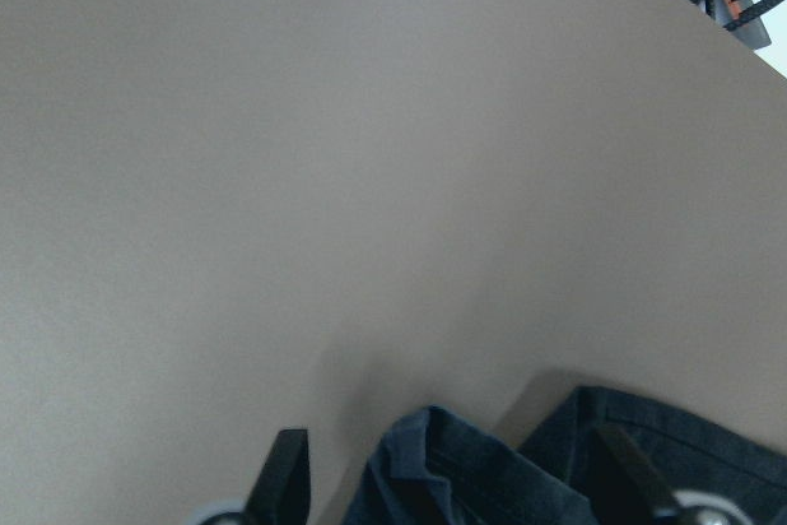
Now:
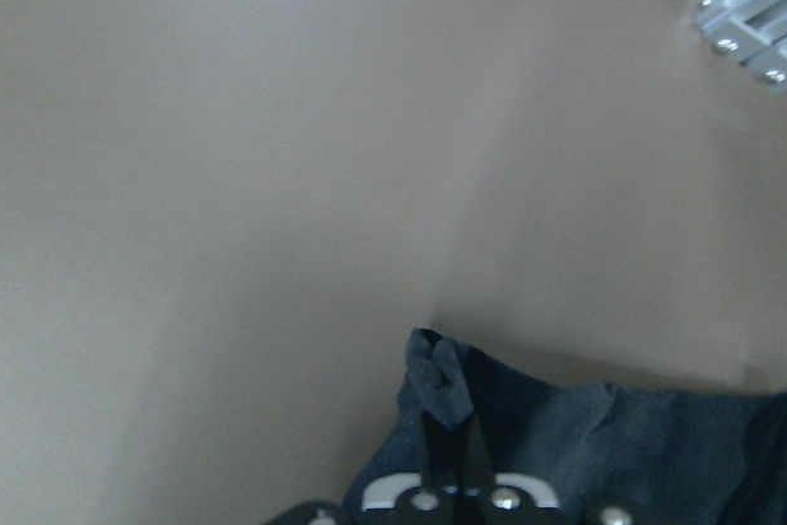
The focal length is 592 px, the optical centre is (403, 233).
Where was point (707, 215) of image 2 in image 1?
out of view
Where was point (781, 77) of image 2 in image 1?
out of view
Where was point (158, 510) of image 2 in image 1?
out of view
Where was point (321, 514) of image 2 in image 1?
on the gripper
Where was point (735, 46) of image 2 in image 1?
out of view
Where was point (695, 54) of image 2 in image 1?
out of view
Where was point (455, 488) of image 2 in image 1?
on the gripper
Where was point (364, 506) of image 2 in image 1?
on the gripper
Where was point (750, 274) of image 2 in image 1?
out of view
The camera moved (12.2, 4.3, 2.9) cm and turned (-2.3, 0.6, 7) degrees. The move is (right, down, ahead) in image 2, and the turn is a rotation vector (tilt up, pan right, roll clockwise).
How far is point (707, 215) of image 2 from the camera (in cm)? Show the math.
In image 1: out of view, so can't triangulate
Estimated depth ~ 30.2 cm
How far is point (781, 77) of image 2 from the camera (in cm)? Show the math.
In image 1: out of view, so can't triangulate
Estimated depth ~ 32.4 cm
